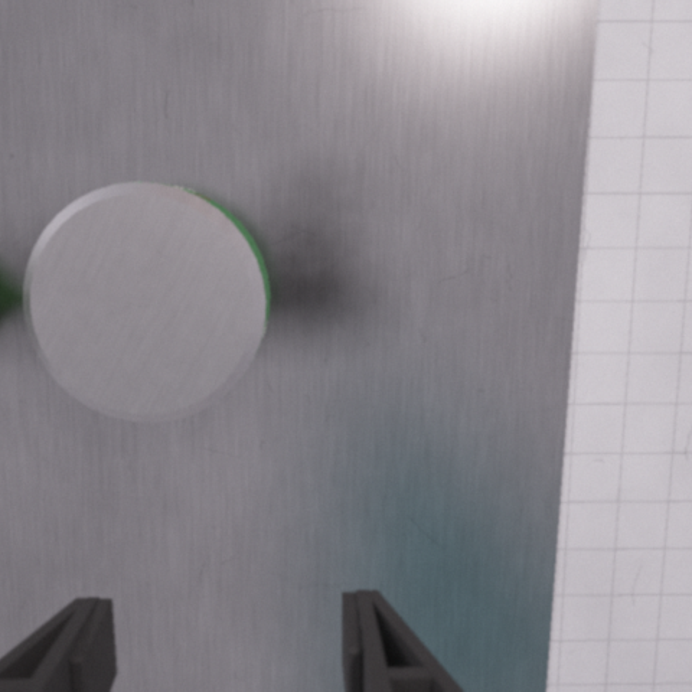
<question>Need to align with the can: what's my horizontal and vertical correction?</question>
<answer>4.2 centimeters to the left; 3.2 centimeters up</answer>
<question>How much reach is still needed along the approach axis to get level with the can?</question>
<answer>about 15.4 centimeters</answer>
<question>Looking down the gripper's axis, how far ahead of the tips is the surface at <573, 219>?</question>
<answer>about 18.6 centimeters</answer>
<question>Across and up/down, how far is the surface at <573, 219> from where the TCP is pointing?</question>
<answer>11.8 centimeters to the right; 5.9 centimeters up</answer>
